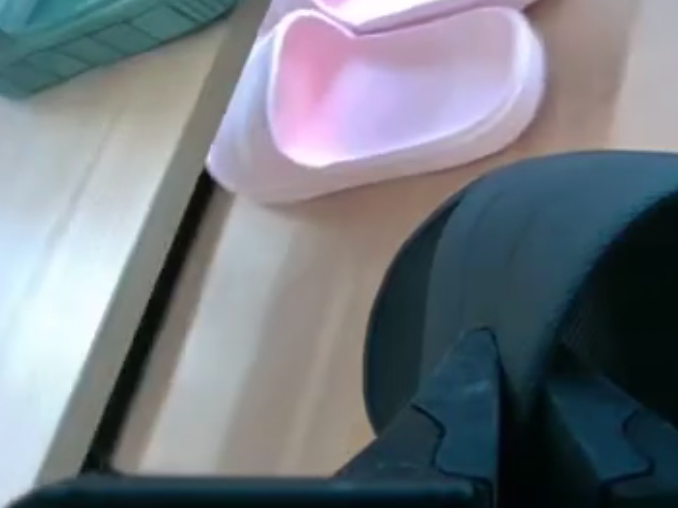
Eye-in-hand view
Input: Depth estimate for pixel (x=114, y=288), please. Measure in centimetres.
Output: 21.2 cm from the camera.
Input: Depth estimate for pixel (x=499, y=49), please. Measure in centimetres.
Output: 30.3 cm from the camera.
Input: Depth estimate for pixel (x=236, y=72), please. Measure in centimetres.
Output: 23.3 cm from the camera.
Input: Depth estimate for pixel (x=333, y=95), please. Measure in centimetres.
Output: 37.1 cm from the camera.
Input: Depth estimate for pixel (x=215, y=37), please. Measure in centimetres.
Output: 22.6 cm from the camera.
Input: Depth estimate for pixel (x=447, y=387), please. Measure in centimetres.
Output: 8.0 cm from the camera.
